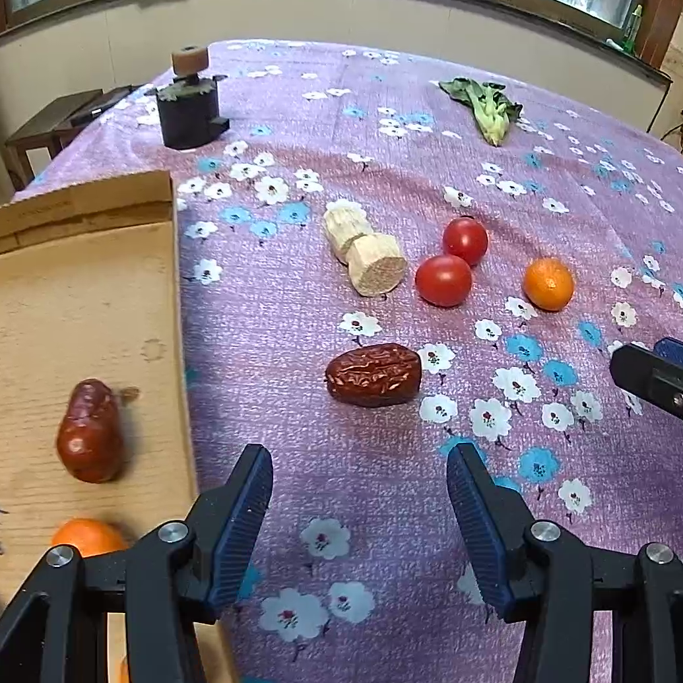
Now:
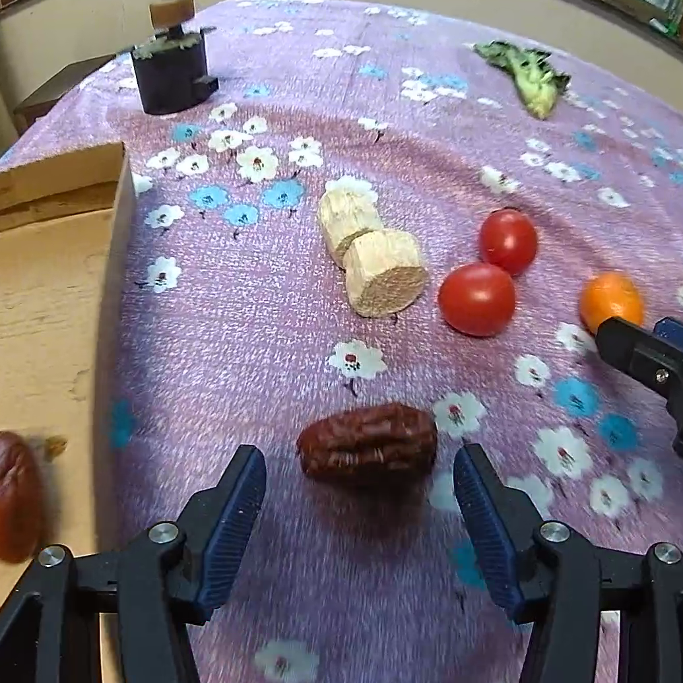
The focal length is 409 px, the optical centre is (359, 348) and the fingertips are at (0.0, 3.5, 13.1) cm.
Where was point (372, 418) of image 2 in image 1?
[377, 350]
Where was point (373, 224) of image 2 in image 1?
[366, 230]
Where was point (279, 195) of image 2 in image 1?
[291, 214]
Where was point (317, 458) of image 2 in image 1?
[341, 376]
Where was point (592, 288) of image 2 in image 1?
[530, 271]
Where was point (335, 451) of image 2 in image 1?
[353, 372]
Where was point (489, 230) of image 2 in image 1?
[450, 233]
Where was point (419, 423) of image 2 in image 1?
[409, 353]
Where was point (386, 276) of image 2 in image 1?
[378, 264]
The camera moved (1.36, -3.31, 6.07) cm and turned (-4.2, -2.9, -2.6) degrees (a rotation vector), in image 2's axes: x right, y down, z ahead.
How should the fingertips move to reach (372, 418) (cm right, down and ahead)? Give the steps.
In image 1: (377, 350)
Lens distortion: small
Without the rotation = (377, 350) rotated by (4.2, 2.9, 2.6) degrees = (398, 321)
Disparity in y = 321 − 418 = -97 px
Pixels from centre = 321 − 348 = -27 px
Depth = (focal length × move down − pixels from centre × move ahead) / disparity = (409 × (-3.31) − (-27) × 6.07) / (-97) = (-1353.79 − (-163.89)) / (-97) = -1189.9 / (-97) = 12.3 cm
Right of the camera = (x − centre x) × depth / focal length = (372 − 359) × 12.3 / 409 = 0.4 cm
Down from the camera = (y − centre y) × depth / focal length = (418 − 348) × 12.3 / 409 = 2.1 cm
Offset = (right, down, depth) − fingertips = (0.4, 2.1, 12.3) − (0.0, 3.5, 13.1) = (0.4, -1.4, -0.8) cm
Between the fingers? maybe
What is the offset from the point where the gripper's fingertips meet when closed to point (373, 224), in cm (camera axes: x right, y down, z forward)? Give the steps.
In image 1: (366, 230)
Lens distortion: small
Without the rotation = (366, 230) rotated by (4.2, 2.9, 2.6) degrees = (393, 197)
Disparity in y = 197 − 224 = -27 px
Pixels from centre = 197 − 348 = -151 px
Depth = (focal length × move down − pixels from centre × move ahead) / disparity = (409 × (-3.31) − (-151) × 6.07) / (-27) = (-1353.79 − (-916.57)) / (-27) = -437.22 / (-27) = 16.2 cm
Right of the camera ≈ 0.6 cm
Down from the camera ≈ -5.1 cm
Offset = (right, down, depth) − fingertips = (0.6, -5.1, 16.2) − (0.0, 3.5, 13.1) = (0.6, -8.6, 3.1) cm
Between the fingers? no
